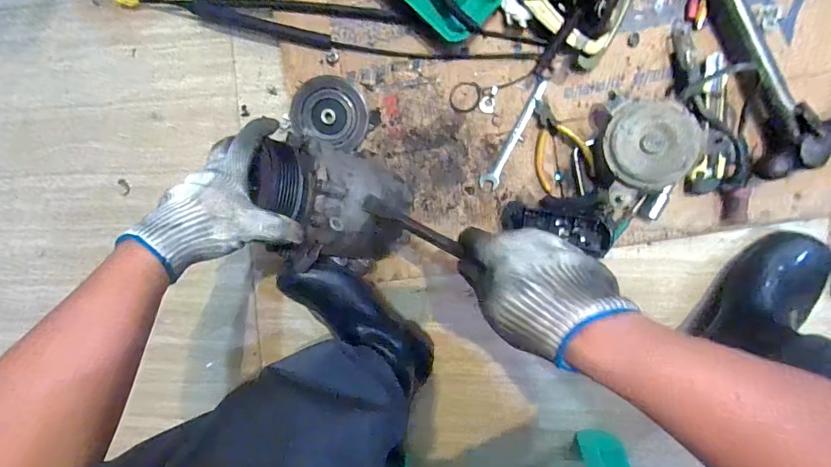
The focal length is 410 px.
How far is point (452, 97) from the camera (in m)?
0.536
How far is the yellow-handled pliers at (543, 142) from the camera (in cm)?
51.9
